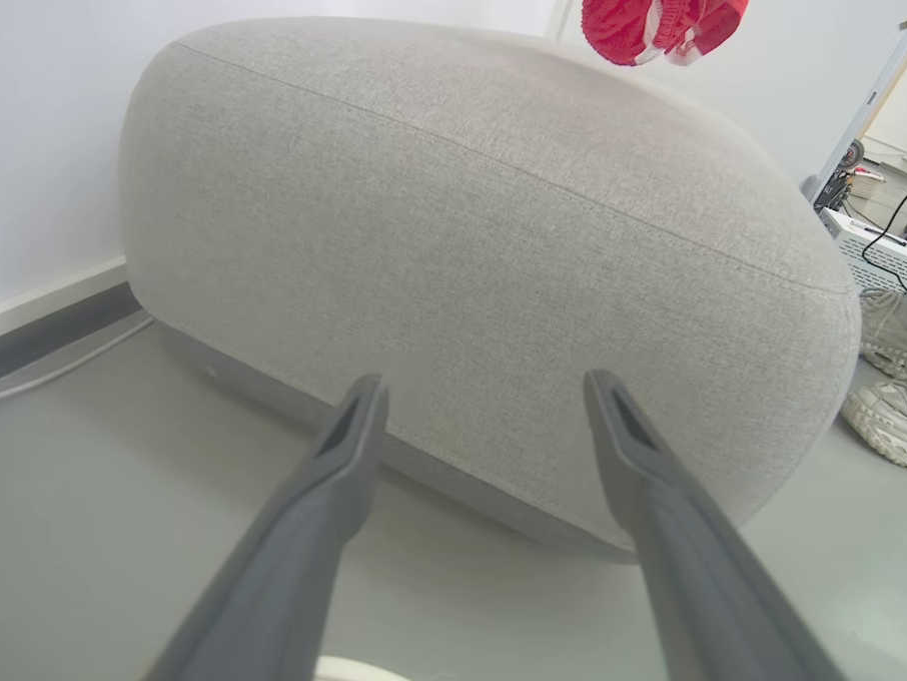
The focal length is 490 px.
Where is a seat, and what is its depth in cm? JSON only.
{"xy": [475, 229], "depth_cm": 29.2}
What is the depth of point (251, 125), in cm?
31.1
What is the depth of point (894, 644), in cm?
49.0
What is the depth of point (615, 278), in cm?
28.1
